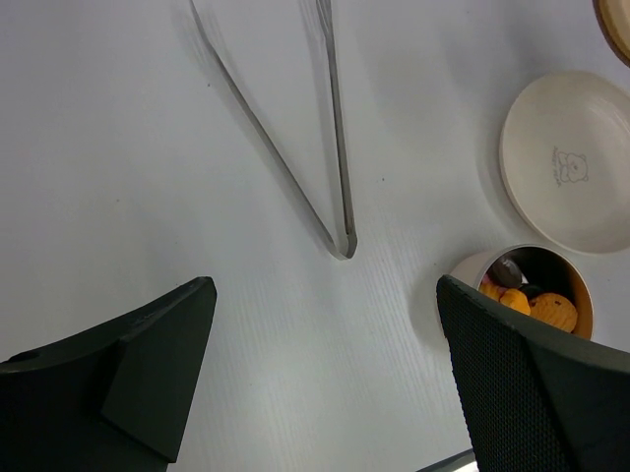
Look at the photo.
[request] Please estimate the fingertips' distance from the round orange cookie at (x=552, y=309).
[reply] Close to 0.288 meters.
[request] Which way should the end effector shift to line up with the wide pale cream plate at (x=565, y=137), left or right?
[reply] The wide pale cream plate at (x=565, y=137)? right.
